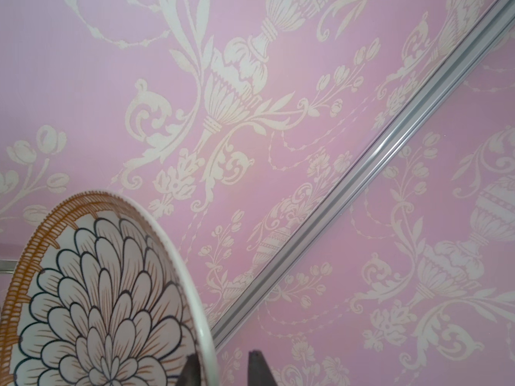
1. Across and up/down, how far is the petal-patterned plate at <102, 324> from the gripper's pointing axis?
left: 0.073 m, then down: 0.039 m
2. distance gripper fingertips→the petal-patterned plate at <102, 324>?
0.099 m
